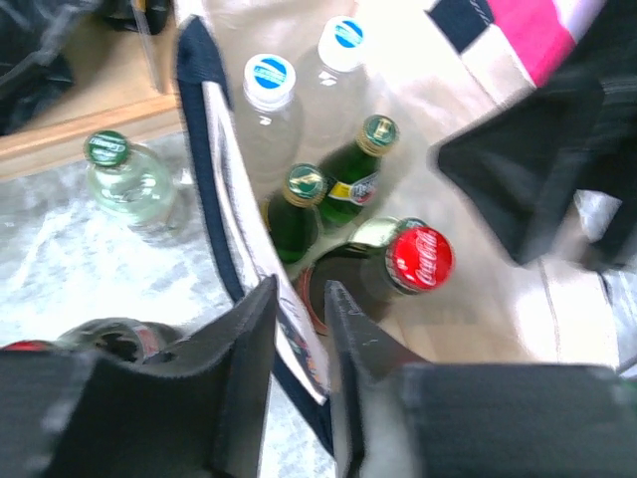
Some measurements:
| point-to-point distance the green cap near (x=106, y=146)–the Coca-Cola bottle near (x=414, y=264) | 8.6 inches. |
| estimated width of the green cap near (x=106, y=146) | 1.0 inches. |
